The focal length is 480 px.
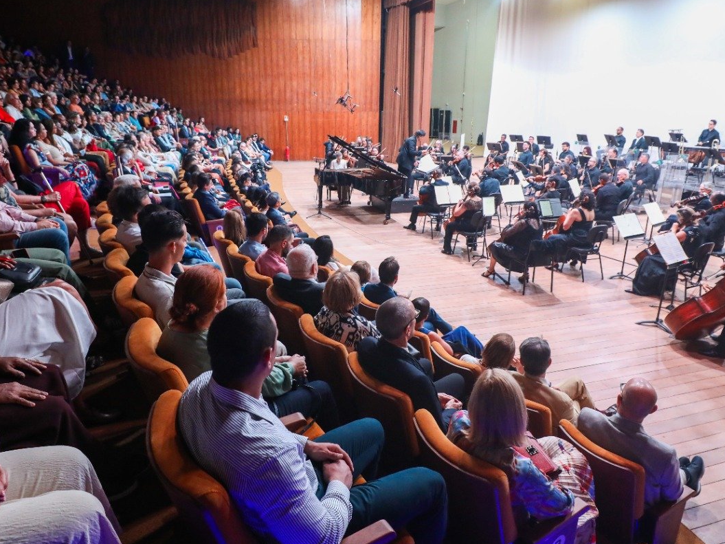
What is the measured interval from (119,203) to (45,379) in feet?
6.69

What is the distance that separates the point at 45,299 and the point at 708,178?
12.5 meters

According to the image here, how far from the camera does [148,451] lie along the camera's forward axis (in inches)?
51.0

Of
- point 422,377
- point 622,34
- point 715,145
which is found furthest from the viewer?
point 622,34

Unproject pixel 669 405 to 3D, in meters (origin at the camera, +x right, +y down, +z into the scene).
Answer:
(2.21, 0.95, 3.56)

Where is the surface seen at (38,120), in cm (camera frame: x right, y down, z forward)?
(-481, -225, 685)

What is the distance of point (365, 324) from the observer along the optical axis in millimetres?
2596

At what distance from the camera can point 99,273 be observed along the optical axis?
3.88m

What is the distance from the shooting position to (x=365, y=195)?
36.7ft

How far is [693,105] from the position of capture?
11.6 meters

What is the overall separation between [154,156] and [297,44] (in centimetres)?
930

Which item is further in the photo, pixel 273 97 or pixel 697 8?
pixel 273 97

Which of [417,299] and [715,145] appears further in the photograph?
[715,145]

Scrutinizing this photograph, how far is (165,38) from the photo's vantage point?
604 inches

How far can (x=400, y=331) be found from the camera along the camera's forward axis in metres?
2.11

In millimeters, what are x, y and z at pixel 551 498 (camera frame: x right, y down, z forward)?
(686, 819, 1810)

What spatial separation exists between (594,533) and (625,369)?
2.26 m

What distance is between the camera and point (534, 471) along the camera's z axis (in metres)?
1.79

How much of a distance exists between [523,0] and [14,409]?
19455mm

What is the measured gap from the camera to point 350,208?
9907 millimetres

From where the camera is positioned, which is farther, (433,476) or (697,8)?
(697,8)

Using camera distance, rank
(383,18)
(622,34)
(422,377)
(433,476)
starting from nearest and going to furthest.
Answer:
(433,476)
(422,377)
(622,34)
(383,18)

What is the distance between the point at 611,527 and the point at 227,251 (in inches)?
125
